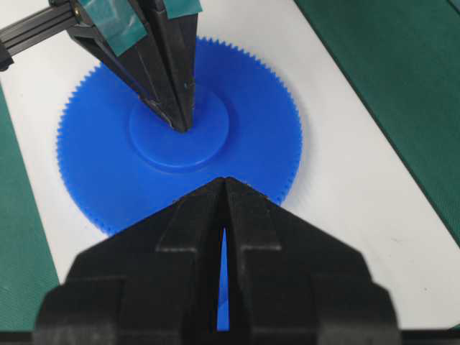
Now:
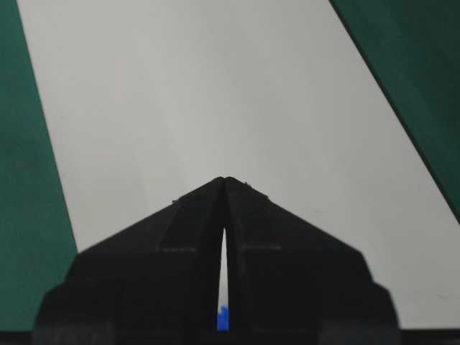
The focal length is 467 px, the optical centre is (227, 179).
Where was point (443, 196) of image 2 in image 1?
[392, 148]
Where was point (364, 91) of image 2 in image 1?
[312, 56]
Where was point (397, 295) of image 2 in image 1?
[352, 239]
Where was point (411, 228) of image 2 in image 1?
[362, 178]
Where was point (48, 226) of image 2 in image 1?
[11, 200]
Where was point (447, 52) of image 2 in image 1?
[390, 17]
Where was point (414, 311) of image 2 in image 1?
[368, 253]
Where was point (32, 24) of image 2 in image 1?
out of view
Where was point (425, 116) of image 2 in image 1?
[371, 76]
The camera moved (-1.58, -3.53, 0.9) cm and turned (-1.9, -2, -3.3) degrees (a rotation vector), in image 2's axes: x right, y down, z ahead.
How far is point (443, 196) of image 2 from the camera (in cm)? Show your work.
Same point in image 1: (392, 148)
Lens distortion: small
Corrected for the turn = (392, 148) rotated by (1.9, 2, 3.3) degrees = (413, 142)
Parallax in y = 142 − 196 = -54 px
Pixels from centre = 142 − 179 = -37 px
Depth = (focal length × move down − pixels from centre × move ahead) / parallax = (467 × (-3.53) − (-37) × 0.9) / (-54) = (-1648.51 − (-33.3)) / (-54) = -1615.21 / (-54) = 29.9 cm
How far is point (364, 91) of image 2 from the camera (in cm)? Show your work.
Same point in image 1: (312, 56)
Lens distortion: small
Corrected for the turn = (312, 56) rotated by (1.9, 2, 3.3) degrees = (337, 44)
Parallax in y = 44 − 91 = -47 px
Pixels from centre = 44 − 179 = -135 px
Depth = (focal length × move down − pixels from centre × move ahead) / parallax = (467 × (-3.53) − (-135) × 0.9) / (-47) = (-1648.51 − (-121.5)) / (-47) = -1527.01 / (-47) = 32.5 cm
